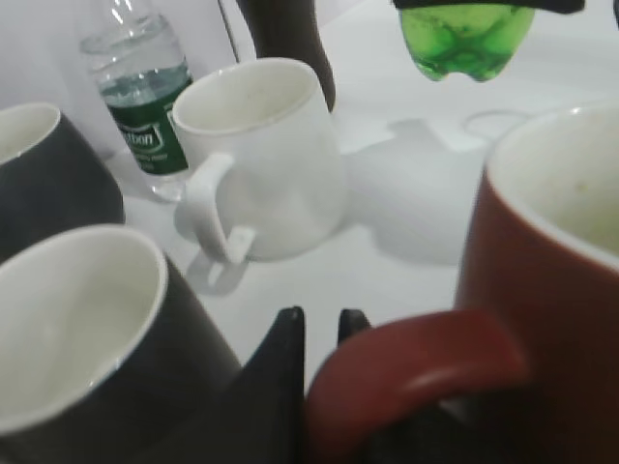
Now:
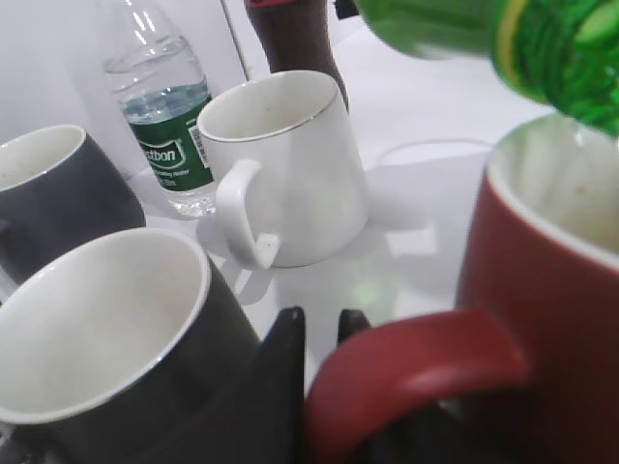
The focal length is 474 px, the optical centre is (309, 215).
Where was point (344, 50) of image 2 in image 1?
[337, 29]
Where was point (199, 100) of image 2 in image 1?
[178, 82]
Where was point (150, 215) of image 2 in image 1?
[129, 196]
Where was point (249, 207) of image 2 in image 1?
[220, 203]
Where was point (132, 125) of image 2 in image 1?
[109, 106]
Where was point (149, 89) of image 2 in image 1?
[127, 70]
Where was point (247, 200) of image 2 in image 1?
[218, 196]
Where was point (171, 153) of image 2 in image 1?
[149, 137]
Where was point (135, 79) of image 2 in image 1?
[114, 59]
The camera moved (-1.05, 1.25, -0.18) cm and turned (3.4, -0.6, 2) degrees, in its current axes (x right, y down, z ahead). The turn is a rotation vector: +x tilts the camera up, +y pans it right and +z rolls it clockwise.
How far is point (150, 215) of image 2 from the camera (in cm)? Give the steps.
Match in image 1: (129, 196)
Lens distortion: small
Without the rotation = (129, 196) rotated by (-3.4, 0.6, -2) degrees = (135, 230)
Shift in x = 135 − 150 = -15 px
Pixels from centre = 135 − 309 = -174 px
Depth = (focal length × move right − pixels from centre × move ahead) ÷ shift = (474 × (-1.05) − (-174) × (-0.18)) ÷ (-15) = (-497.7 − 31.32) ÷ (-15) = -529.02 ÷ (-15) = 35.3 cm
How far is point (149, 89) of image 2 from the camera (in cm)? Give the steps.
Match in image 1: (127, 70)
Lens distortion: small
Without the rotation = (127, 70) rotated by (-3.4, 0.6, -2) degrees = (131, 107)
Shift in x = 131 − 149 = -18 px
Pixels from centre = 131 − 309 = -178 px
Depth = (focal length × move right − pixels from centre × move ahead) ÷ shift = (474 × (-1.05) − (-178) × (-0.18)) ÷ (-18) = (-497.7 − 32.04) ÷ (-18) = -529.74 ÷ (-18) = 29.4 cm
